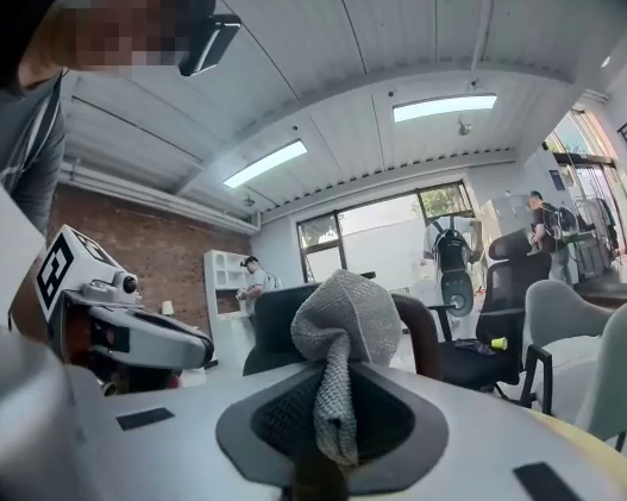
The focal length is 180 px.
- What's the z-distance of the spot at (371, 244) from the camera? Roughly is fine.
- 344 cm, roughly.
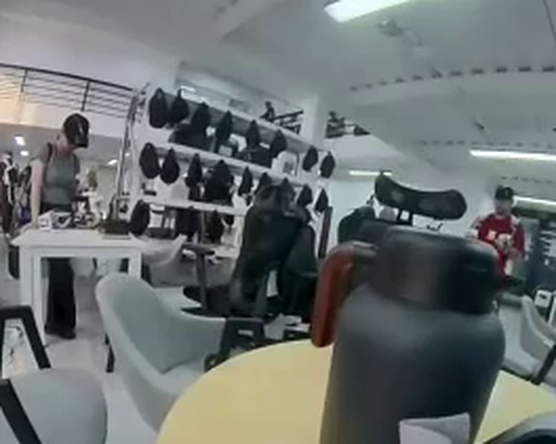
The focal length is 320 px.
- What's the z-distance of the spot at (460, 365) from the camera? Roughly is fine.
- 16 cm, roughly.
